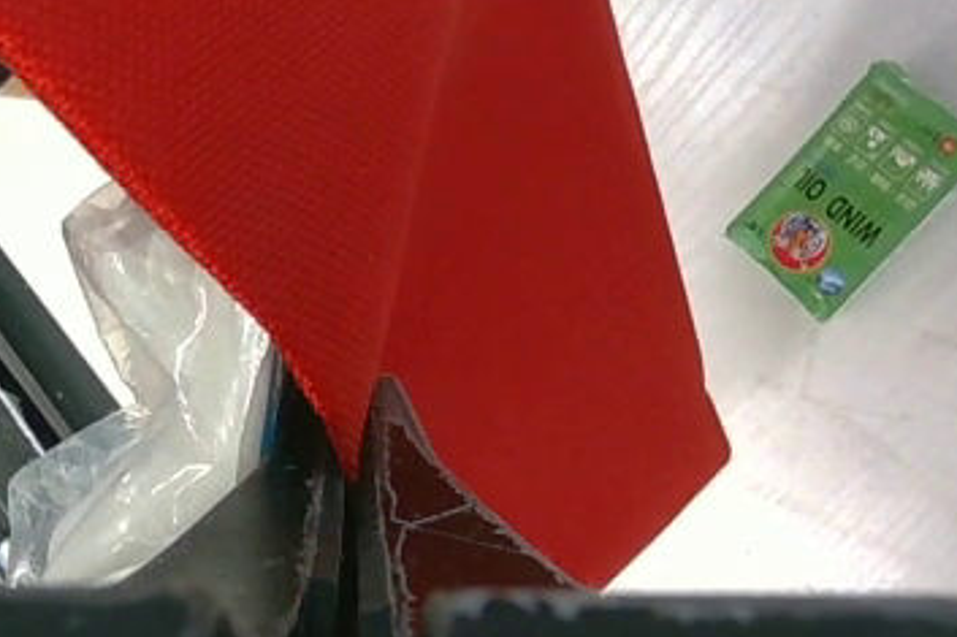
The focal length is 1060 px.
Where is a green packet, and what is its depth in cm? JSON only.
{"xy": [896, 150], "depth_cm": 25.1}
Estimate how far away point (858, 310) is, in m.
0.28
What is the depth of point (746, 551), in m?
0.29
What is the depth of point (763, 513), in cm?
29.0
